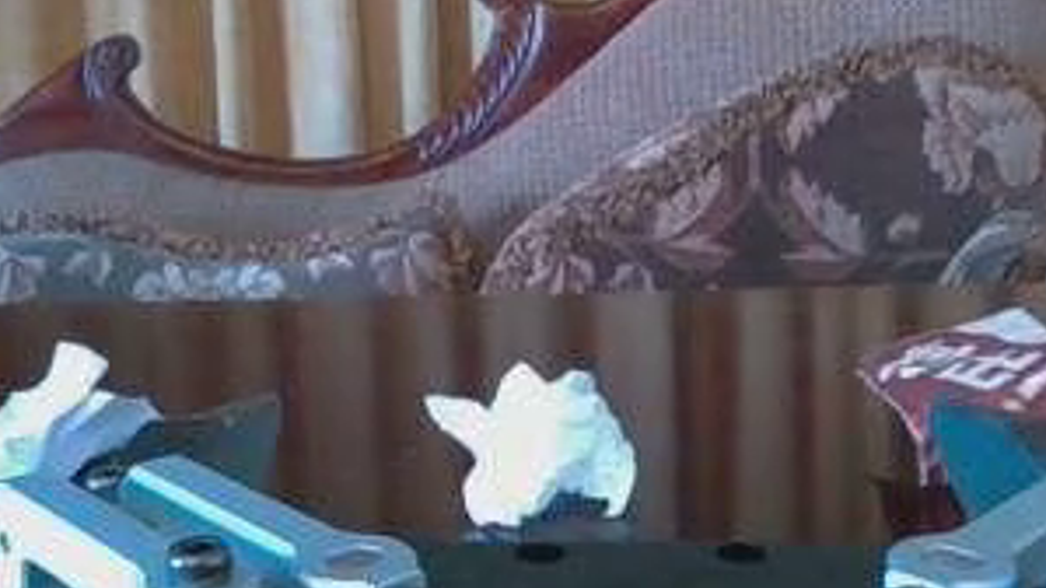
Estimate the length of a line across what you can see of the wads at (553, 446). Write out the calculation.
Physical size ≈ 5.8 cm
Edges: (463, 480), (620, 421)
Size in the image = sqrt((620 - 463)^2 + (480 - 421)^2) = 168 px
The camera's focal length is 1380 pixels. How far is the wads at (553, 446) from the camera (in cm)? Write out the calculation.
Depth = focal length * physical size / size in the image = 1380 * 5.8 / 168 = 47.6 cm
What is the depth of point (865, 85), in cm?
163.8
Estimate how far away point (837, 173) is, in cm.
162.7
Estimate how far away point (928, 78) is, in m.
1.632
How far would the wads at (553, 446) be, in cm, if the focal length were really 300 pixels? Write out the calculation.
Depth = focal length * physical size / size in the image = 300 * 5.8 / 168 = 10.4 cm
